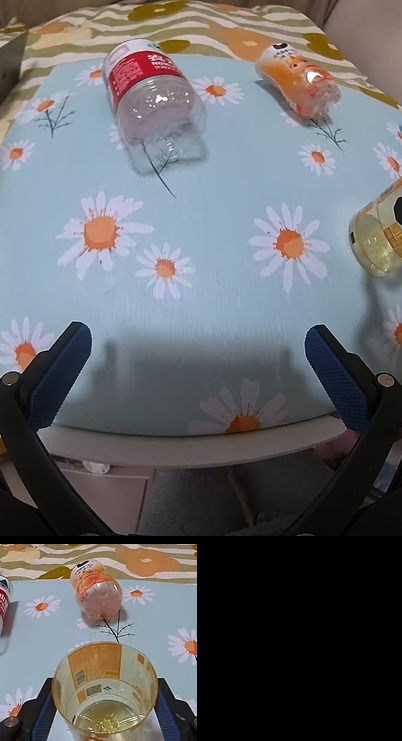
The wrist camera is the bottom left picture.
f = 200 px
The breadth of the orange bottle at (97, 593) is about 0.056 meters.
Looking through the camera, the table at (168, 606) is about 0.287 meters away.
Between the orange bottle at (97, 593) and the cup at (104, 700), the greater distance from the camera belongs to the orange bottle.
